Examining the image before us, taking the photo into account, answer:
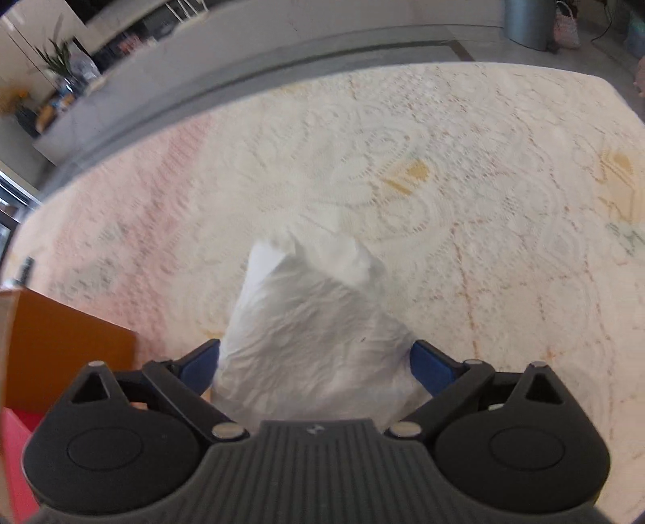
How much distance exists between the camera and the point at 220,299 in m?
0.208

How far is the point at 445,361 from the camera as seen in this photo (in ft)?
0.335

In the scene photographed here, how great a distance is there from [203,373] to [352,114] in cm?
24.2

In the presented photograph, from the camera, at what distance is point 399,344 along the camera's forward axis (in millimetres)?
122

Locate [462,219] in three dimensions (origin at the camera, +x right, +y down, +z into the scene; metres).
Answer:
(0.095, -0.035, 0.182)

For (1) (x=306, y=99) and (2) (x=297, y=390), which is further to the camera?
(1) (x=306, y=99)

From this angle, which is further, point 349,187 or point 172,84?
point 172,84

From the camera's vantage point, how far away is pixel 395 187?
0.671 ft

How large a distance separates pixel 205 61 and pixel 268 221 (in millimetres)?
1453

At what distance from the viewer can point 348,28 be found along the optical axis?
1.026m

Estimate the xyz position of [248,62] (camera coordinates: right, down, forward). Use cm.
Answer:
(-33.1, -98.4, 114.5)

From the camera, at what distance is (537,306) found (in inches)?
5.82

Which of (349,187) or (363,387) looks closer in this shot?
(363,387)

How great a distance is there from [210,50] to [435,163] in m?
1.453

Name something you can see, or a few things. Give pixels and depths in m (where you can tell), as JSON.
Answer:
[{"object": "lace tablecloth", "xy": [483, 202]}, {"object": "white crumpled bag", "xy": [310, 334], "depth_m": 0.115}]

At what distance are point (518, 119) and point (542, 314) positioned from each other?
17.4 cm

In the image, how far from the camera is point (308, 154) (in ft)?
0.783

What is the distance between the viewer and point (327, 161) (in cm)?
23.0
